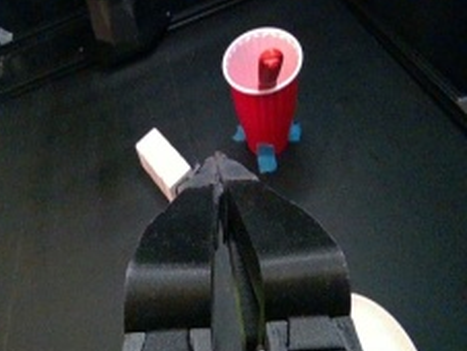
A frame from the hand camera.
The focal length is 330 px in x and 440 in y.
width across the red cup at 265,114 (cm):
8.1
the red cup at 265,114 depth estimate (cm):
42.2
